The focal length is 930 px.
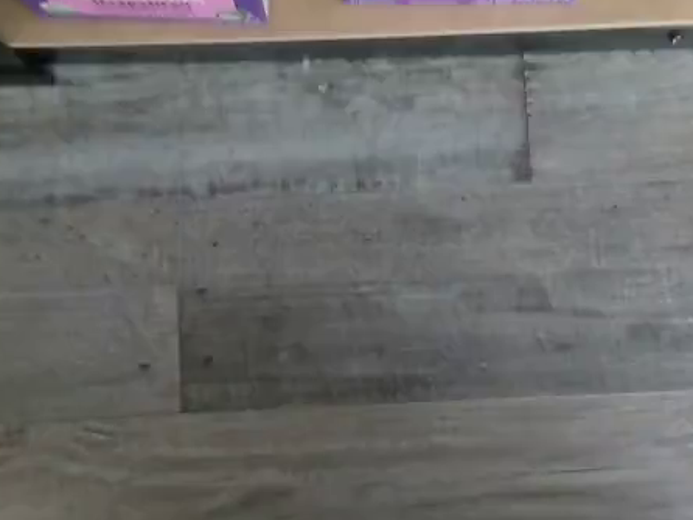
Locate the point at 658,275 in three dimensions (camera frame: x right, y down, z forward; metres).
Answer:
(0.205, 0.010, 0.625)

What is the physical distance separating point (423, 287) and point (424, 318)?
0.021 metres

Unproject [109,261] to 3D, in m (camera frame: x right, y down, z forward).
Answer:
(-0.160, 0.001, 0.628)

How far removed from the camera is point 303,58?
2.104ft

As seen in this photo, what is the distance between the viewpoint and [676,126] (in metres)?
0.636

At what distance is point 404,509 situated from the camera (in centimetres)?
61.1

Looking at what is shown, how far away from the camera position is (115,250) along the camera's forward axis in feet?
2.064

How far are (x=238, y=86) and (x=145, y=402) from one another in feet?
0.732

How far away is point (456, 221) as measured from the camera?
2.065ft

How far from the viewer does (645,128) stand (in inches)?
25.01

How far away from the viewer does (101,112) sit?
640 mm

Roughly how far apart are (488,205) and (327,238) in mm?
111

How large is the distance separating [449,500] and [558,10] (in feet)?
1.036

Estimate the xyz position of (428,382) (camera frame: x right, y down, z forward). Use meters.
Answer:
(0.054, 0.081, 0.619)

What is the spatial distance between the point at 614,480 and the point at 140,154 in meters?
0.380

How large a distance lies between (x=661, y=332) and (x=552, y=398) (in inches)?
3.28

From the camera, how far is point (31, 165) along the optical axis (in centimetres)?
63.6

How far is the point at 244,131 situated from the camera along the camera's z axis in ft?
2.090
